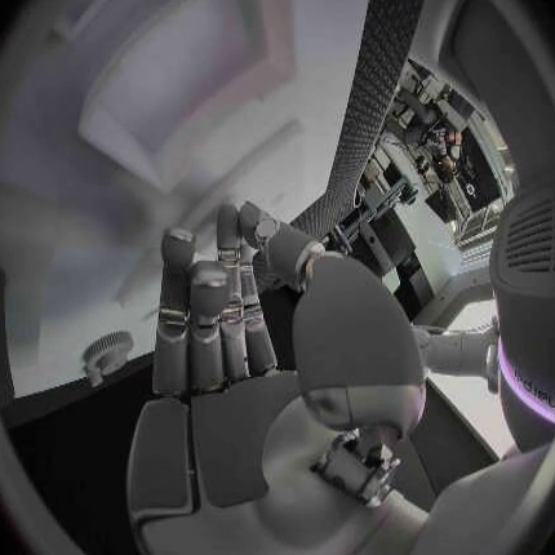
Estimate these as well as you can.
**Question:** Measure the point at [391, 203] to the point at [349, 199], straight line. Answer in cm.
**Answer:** 111 cm

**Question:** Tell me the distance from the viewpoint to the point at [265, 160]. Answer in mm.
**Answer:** 108 mm

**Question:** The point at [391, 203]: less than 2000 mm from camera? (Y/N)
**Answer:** Y

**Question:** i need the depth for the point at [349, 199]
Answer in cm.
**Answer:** 42 cm

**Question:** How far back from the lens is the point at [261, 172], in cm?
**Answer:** 12 cm

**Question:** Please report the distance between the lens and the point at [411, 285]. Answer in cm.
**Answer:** 306 cm

